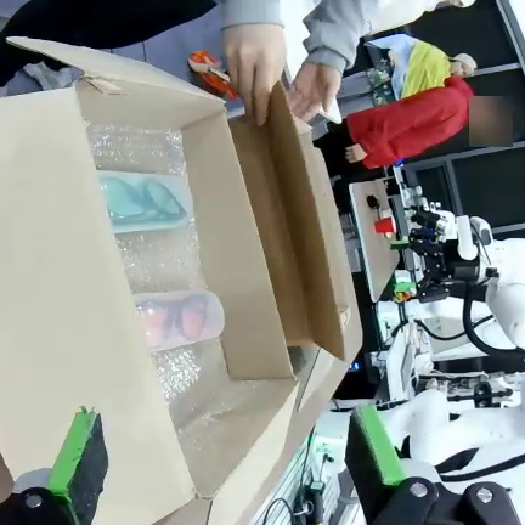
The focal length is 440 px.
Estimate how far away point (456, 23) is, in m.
3.58
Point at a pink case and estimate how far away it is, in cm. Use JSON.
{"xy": [180, 319], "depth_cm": 51.5}
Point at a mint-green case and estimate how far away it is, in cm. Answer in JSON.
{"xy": [145, 201], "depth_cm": 47.7}
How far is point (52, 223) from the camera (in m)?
0.28
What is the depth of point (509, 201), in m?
3.92
